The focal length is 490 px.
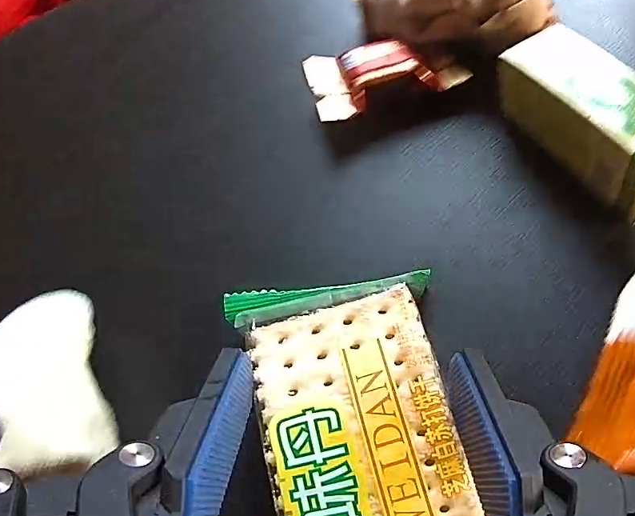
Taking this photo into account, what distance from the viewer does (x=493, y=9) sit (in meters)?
0.16

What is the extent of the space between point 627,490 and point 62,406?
5.68 inches

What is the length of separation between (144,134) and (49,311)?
0.12 m

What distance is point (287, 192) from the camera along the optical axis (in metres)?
0.19

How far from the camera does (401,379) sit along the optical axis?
0.382 ft

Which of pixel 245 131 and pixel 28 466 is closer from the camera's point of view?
pixel 28 466

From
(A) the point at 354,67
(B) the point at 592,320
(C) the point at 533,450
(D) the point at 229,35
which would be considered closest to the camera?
(C) the point at 533,450

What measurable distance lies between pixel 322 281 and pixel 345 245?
1.5cm

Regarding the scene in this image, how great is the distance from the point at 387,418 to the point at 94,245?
155mm

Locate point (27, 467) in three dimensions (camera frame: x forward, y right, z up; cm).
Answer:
(11.2, -8.2, -6.0)

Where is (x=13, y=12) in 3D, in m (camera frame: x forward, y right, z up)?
(0.545, -0.446, 0.344)

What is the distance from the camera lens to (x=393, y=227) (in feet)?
0.55

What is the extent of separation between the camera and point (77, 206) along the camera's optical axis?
0.727 ft

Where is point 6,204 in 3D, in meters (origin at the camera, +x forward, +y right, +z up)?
(0.243, -0.181, 0.028)

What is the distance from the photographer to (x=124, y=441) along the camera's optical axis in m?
0.15

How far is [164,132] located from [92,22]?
202mm

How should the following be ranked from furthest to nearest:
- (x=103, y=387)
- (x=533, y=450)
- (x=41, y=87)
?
(x=41, y=87)
(x=103, y=387)
(x=533, y=450)

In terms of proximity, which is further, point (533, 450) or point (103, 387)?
point (103, 387)

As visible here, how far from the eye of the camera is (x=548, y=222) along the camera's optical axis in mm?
153

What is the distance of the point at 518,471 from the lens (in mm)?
72

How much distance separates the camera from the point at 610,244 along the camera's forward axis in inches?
5.59

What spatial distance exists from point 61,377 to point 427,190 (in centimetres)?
14.0

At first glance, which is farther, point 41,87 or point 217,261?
point 41,87
